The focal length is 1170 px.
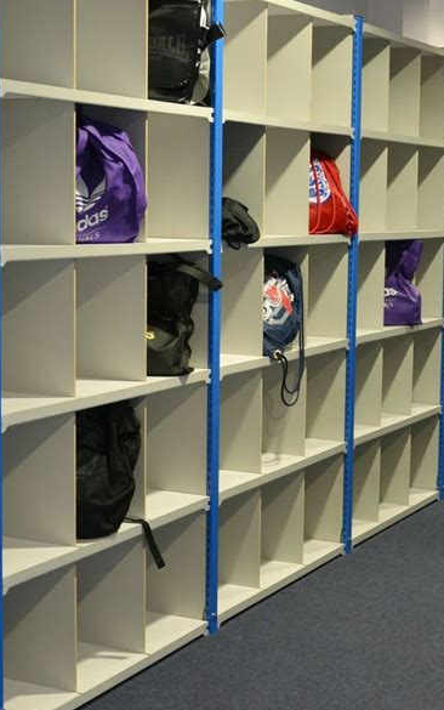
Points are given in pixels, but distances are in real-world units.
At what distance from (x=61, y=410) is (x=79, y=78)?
101 cm

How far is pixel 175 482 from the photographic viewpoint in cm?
386

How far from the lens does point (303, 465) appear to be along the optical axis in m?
4.42

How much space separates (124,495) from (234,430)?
0.87 metres

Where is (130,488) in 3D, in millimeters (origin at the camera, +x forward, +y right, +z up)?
(3383, -263, -383)

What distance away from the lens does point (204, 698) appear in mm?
3394

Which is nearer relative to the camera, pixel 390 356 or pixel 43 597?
pixel 43 597

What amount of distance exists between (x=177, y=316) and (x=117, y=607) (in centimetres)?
91

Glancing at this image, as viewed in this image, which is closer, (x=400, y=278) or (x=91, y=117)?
(x=91, y=117)

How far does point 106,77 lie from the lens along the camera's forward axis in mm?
3379

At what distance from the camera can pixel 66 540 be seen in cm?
319

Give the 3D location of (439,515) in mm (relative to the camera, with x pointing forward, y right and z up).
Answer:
(5425, 1007, -740)

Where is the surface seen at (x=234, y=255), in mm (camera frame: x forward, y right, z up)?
(4096, 45, 349)

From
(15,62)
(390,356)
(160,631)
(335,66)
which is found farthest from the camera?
(390,356)

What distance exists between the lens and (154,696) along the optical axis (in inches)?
134

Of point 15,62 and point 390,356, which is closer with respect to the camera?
point 15,62

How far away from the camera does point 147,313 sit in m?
3.67

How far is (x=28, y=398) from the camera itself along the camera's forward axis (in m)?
3.11

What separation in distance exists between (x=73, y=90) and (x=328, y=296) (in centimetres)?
191

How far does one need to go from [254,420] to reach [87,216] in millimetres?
1175

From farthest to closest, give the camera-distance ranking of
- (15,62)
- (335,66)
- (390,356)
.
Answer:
(390,356) → (335,66) → (15,62)

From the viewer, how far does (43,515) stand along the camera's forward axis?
10.5 feet

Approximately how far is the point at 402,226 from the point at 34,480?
8.76 feet
